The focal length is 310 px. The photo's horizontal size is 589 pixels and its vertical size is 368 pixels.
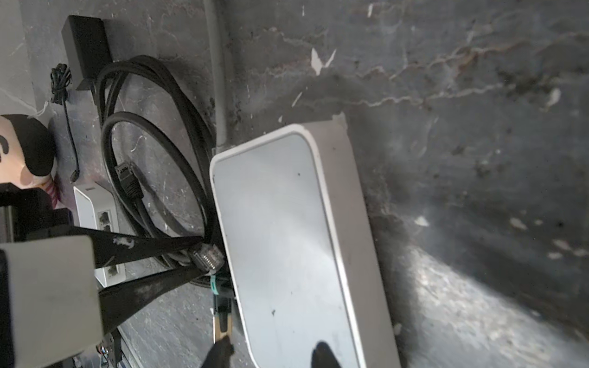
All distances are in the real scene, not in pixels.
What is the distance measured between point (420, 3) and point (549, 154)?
0.177 ft

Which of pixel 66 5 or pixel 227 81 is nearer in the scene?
pixel 227 81

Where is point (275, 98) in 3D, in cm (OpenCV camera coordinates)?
(-1.0, -3.8, 14.4)

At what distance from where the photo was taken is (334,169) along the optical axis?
11.2 cm

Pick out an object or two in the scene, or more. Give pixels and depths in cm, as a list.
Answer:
- plug (206, 256): 18.0 cm
- switch (292, 245): 12.4 cm

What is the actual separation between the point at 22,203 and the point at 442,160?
0.190 metres

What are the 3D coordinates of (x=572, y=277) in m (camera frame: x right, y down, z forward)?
(0.074, 0.023, 0.090)

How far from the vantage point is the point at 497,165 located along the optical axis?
0.310 feet

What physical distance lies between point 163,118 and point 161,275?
0.347ft

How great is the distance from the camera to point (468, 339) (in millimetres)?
111

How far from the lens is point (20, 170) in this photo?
16.52 inches

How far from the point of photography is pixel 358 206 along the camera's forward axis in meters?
0.121

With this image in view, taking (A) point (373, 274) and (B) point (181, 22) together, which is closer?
(A) point (373, 274)

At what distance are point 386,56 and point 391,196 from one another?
0.046m

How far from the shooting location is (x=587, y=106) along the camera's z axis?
80 mm

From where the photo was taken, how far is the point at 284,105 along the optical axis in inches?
5.60

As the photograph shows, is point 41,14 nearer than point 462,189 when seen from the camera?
No

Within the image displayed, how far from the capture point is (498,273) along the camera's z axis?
101mm
